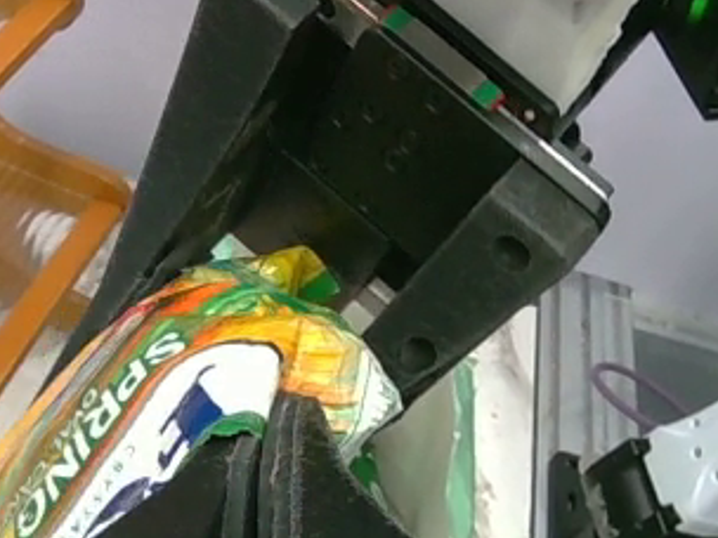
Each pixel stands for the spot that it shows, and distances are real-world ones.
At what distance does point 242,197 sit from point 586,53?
3.51 inches

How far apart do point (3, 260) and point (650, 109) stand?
19.39 inches

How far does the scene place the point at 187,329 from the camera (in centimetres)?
17.6

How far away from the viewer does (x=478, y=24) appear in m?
0.182

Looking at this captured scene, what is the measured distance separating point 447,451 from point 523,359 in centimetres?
39.3

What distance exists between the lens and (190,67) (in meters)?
0.187

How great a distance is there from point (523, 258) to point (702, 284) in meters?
0.740

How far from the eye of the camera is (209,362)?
16.4 centimetres

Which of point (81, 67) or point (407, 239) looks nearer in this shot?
point (407, 239)

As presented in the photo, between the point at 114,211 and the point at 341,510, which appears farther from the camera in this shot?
the point at 114,211

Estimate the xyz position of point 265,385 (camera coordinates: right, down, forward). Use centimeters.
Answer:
(-1.6, 2.0, 15.8)

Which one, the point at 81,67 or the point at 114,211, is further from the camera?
the point at 81,67

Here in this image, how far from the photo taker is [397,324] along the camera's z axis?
0.193 m

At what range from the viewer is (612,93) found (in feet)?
2.389

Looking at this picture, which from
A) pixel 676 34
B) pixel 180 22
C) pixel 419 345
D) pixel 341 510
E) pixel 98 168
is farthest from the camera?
pixel 180 22

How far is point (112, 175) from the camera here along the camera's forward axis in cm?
57.5

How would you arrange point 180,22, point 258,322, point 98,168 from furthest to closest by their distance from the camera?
point 180,22 → point 98,168 → point 258,322

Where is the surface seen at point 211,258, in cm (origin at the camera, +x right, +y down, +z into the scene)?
(-3.8, -0.3, 23.6)

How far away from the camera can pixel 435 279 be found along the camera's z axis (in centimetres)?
18.6

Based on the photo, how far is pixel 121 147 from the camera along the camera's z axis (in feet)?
2.780

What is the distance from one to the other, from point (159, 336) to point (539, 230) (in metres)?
0.075

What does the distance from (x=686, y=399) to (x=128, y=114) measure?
1.813 ft

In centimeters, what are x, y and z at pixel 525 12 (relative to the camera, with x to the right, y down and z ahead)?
(3.1, -4.8, 17.5)
